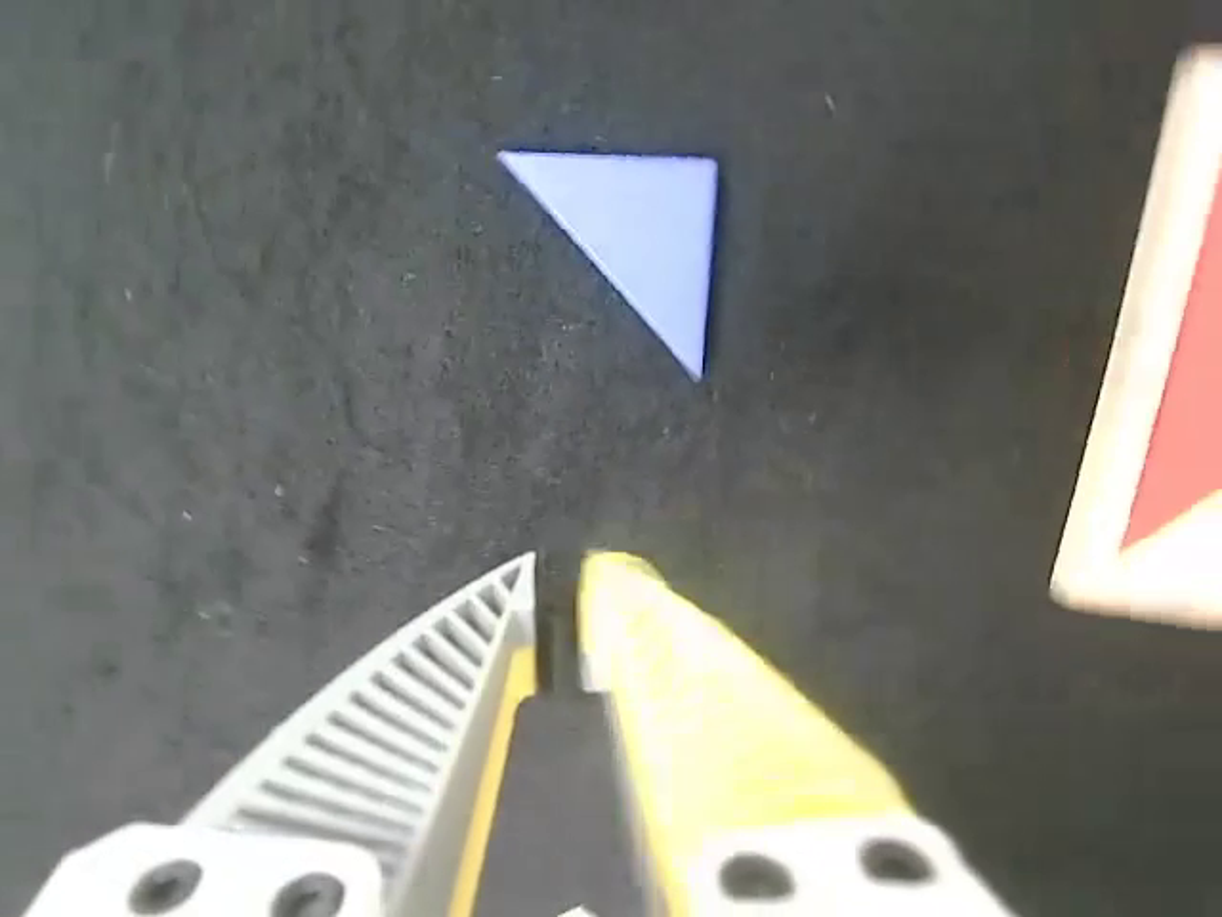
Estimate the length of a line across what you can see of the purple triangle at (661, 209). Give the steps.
True size ≈ 3.6 cm
Opposite edges: (596, 268), (716, 162)
Size in the image = √((716 - 596)² + (268 - 162)²) = 160 px
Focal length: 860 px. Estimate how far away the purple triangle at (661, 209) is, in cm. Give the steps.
Distance = focal length × true size / size in the image = 860 × 3.6 / 160 = 19.4 cm
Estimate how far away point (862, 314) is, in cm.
20.5
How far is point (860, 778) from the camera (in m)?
0.086
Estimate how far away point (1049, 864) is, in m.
0.238
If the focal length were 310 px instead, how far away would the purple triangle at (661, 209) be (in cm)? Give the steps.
Distance = focal length × true size / size in the image = 310 × 3.6 / 160 = 7.0 cm
